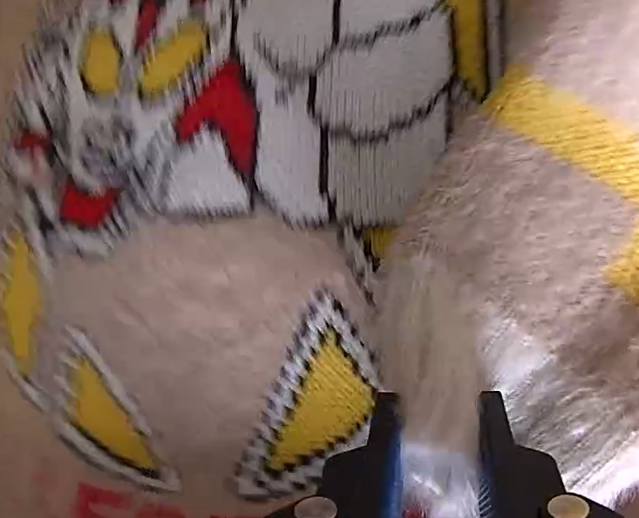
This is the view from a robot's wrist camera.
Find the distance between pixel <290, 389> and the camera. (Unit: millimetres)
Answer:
139 mm
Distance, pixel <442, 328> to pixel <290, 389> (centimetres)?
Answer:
5 cm
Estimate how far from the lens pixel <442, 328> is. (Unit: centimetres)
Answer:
12 cm
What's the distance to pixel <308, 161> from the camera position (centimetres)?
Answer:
14 cm
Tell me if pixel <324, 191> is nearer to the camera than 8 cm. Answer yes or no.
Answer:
no
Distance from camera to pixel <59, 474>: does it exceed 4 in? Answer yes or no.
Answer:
yes
